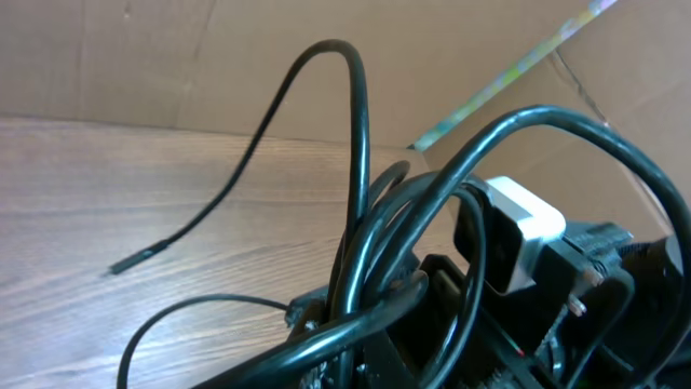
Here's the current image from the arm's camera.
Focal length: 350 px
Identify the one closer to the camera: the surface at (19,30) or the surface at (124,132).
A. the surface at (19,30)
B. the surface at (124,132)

A

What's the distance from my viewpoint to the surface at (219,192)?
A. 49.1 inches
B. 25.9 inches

B

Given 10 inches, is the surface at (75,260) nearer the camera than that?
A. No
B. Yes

A

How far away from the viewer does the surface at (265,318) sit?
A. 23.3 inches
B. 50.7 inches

A

